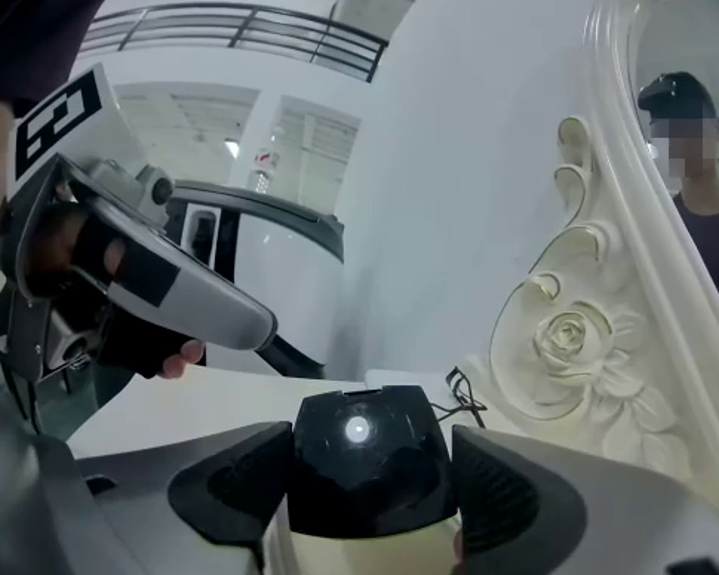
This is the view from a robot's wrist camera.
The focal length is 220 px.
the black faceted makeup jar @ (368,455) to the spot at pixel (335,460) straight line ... 0.015 metres
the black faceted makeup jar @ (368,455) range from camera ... 0.083 metres
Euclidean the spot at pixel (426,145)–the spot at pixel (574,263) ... 0.553 metres
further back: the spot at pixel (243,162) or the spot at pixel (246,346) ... the spot at pixel (243,162)
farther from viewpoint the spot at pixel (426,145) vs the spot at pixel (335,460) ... the spot at pixel (426,145)
